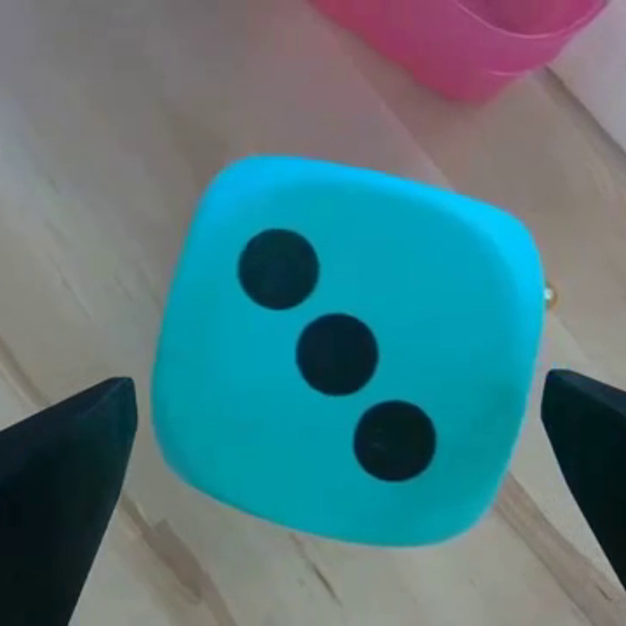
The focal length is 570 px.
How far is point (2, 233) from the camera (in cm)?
21.1
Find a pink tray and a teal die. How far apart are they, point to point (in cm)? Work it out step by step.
Pink tray: pixel (466, 44), depth ≈ 14.1 cm
Teal die: pixel (346, 353), depth ≈ 11.9 cm
Offset in the image plane ≈ 8.2 cm
Depth offset = 14.1 - 11.9 = 2.2 cm
Distance = √(offset in the image plane² + depth offset²) = √(8.2² + 2.2²) = 8.5 cm
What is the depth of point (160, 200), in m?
0.20
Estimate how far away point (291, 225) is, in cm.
12.0
